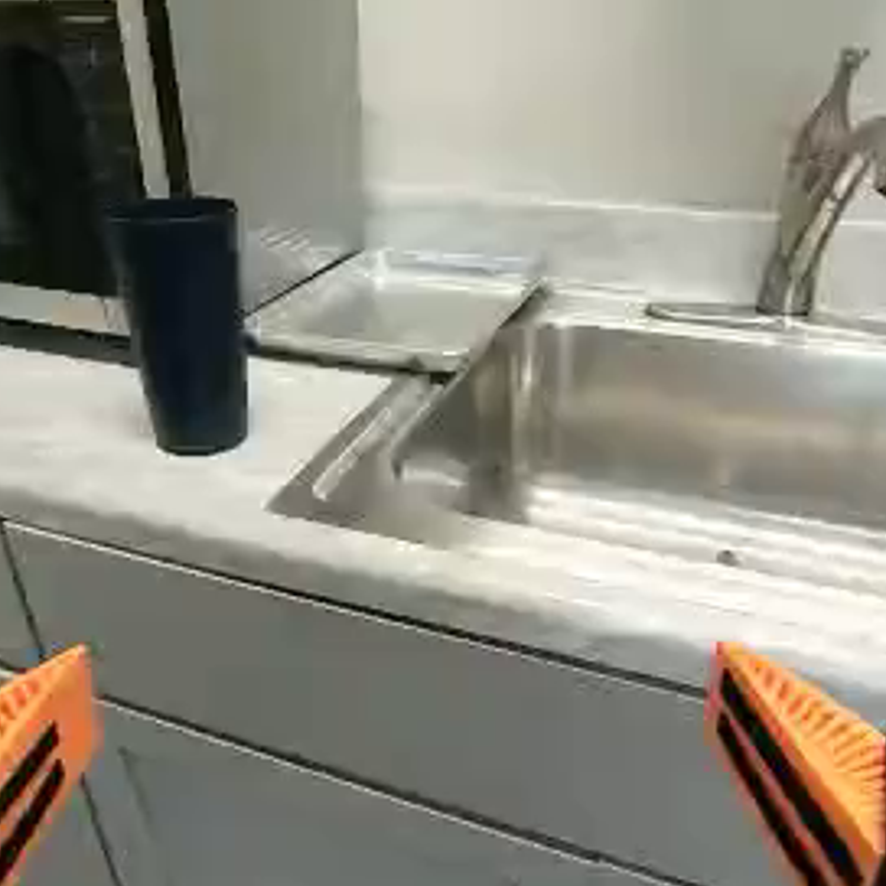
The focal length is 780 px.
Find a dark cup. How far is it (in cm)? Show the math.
Pixel: (187, 324)
Opposite edges: (130, 330), (244, 321)
Span in the image = sqrt((244 - 130)^2 + (330 - 321)^2) = 114 px
Real span ≈ 7.6 cm
Depth = focal length * real span / span in the image = 780 * 7.6 / 114 = 52.0 cm
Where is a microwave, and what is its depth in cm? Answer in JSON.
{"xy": [11, 135], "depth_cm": 63.8}
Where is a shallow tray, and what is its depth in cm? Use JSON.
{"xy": [399, 314], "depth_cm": 82.1}
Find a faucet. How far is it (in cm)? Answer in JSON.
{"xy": [822, 203], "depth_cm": 68.1}
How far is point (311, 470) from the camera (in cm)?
54.6
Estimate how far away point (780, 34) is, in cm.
76.7
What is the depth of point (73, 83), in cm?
58.8
